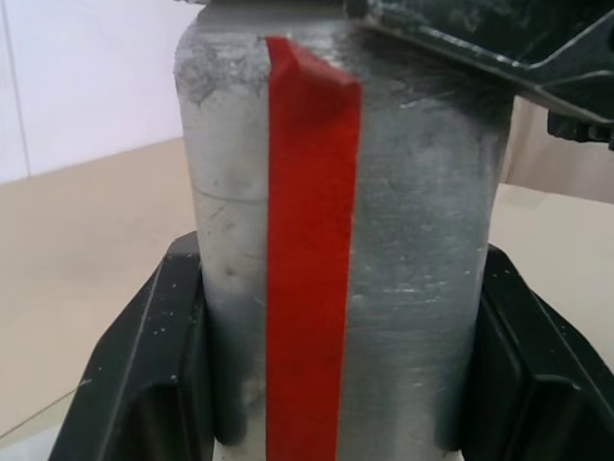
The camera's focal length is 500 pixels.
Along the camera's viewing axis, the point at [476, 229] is 6 cm out.
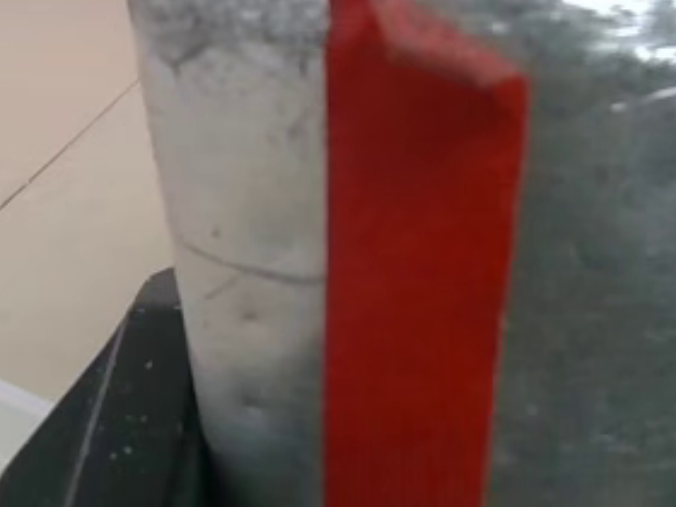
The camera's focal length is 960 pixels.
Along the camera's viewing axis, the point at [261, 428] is 6 cm out.
